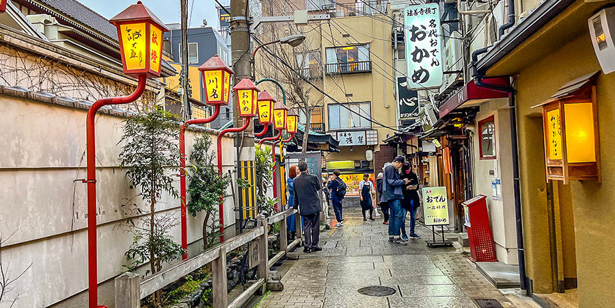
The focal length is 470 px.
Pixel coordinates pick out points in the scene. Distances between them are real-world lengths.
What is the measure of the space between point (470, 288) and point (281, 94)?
61.8 feet

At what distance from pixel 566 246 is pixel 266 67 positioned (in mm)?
18974

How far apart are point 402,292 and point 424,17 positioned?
7507mm

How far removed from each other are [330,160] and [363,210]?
12473 mm

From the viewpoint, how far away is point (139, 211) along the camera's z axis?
707cm

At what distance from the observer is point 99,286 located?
6.14 metres

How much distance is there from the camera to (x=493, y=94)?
8.37 m

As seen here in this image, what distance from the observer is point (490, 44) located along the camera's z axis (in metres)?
9.13

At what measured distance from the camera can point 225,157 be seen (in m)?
11.7

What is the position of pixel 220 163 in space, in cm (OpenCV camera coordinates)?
(-190, 22, 1031)

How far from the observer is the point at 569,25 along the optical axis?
196 inches

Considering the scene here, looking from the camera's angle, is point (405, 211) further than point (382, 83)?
No

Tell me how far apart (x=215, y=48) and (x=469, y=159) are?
91.0 ft

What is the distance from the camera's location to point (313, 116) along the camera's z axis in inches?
1282

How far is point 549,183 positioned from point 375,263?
4270 millimetres

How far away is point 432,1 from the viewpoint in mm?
14297

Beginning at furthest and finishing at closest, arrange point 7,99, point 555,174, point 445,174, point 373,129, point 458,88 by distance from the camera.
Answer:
point 373,129 > point 445,174 > point 458,88 > point 555,174 > point 7,99

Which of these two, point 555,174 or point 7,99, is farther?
point 555,174

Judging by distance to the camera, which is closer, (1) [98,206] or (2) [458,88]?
(1) [98,206]

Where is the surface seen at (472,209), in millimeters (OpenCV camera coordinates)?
(3446, 1149, 9898)

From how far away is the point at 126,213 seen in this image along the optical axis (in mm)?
6816

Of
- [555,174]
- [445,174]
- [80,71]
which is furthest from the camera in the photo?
[445,174]

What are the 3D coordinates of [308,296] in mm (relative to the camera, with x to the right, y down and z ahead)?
(17, 2400, 8023)
